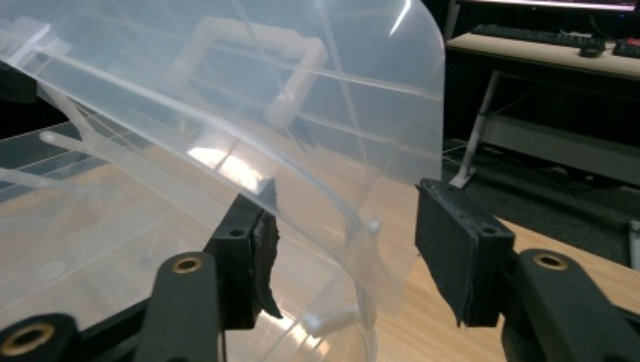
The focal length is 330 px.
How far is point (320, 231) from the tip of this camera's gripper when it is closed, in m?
0.03

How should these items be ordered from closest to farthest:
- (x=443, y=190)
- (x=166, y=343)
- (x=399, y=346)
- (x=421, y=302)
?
(x=166, y=343)
(x=443, y=190)
(x=399, y=346)
(x=421, y=302)

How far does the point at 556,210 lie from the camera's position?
1573 millimetres

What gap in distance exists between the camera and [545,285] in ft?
0.20

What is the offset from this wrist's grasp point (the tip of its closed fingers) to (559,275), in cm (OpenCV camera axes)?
(3.7, 1.2, -5.0)

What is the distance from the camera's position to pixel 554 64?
919 mm

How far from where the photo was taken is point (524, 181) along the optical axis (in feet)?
5.82

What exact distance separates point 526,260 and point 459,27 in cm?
191.7

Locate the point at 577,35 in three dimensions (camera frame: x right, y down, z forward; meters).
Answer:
(0.939, -0.530, 1.185)

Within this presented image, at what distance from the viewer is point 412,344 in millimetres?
312

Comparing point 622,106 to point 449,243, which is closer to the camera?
point 449,243

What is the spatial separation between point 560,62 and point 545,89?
2.656ft

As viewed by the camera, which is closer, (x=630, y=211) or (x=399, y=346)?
(x=399, y=346)

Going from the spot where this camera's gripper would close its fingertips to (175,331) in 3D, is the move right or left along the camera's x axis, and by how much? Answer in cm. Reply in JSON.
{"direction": "left", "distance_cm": 3.1}

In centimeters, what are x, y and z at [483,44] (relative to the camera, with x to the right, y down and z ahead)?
(55.3, -45.9, 109.5)

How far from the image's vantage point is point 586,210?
5.182ft

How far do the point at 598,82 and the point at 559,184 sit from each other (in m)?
1.07

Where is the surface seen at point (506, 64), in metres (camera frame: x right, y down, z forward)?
(0.555, -0.347, 0.967)

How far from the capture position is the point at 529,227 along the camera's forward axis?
1.46 meters

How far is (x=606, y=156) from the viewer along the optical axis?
4.467 feet

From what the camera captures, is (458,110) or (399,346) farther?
(458,110)

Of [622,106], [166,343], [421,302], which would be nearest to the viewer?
[166,343]

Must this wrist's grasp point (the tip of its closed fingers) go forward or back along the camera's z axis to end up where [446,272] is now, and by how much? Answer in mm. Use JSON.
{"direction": "back", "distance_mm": 31}

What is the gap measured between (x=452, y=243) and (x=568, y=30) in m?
1.69

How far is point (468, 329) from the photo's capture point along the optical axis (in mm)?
328

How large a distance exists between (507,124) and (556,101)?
35.5 centimetres

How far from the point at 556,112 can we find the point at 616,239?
66.0 cm
